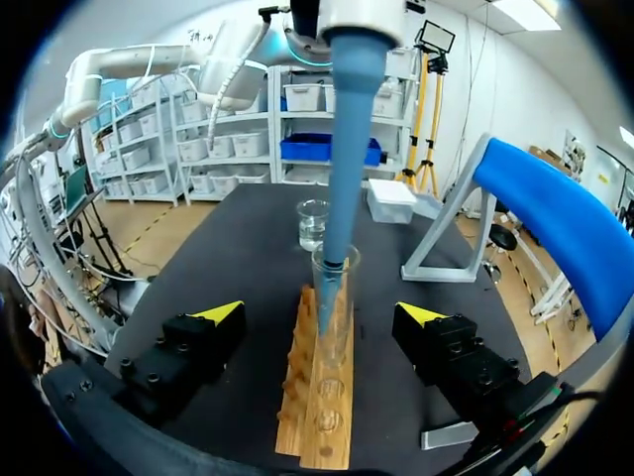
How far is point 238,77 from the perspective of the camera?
217mm

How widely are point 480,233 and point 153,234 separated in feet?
8.043

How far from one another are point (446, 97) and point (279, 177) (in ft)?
6.569

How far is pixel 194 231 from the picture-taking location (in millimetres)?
452

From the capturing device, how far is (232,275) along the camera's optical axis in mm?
347

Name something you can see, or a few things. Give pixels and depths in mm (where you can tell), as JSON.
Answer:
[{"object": "clear test tube", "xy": [334, 317]}, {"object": "beaker", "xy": [312, 223]}, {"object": "rack", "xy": [322, 407], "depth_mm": 120}, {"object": "white box", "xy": [391, 198], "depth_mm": 474}]

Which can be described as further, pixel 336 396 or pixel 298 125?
pixel 298 125

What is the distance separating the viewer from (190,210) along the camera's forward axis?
2056mm

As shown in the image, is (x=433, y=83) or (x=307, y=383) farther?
(x=433, y=83)

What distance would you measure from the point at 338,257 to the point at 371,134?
2.258 meters

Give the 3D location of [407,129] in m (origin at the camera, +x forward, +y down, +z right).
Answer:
(1.806, -1.029, 0.872)

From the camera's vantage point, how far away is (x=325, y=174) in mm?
2051

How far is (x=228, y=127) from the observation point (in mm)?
2077

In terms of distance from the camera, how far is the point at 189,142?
66.40 inches

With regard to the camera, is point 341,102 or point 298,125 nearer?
point 341,102

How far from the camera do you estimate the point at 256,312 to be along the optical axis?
0.287 metres

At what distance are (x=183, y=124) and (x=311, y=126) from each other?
140.2 centimetres

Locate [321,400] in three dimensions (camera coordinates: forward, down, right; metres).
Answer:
(0.125, 0.132, 0.000)
